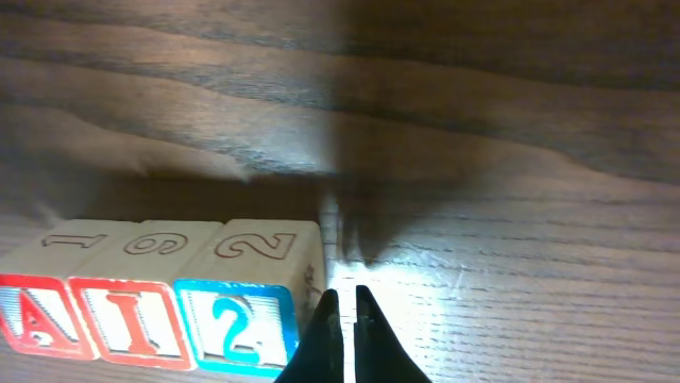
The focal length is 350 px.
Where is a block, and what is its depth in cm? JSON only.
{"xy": [46, 331], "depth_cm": 9.4}
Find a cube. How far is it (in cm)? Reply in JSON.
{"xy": [249, 285], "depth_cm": 7.8}
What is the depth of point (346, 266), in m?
0.107
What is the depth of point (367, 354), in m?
0.062
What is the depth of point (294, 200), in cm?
10.1
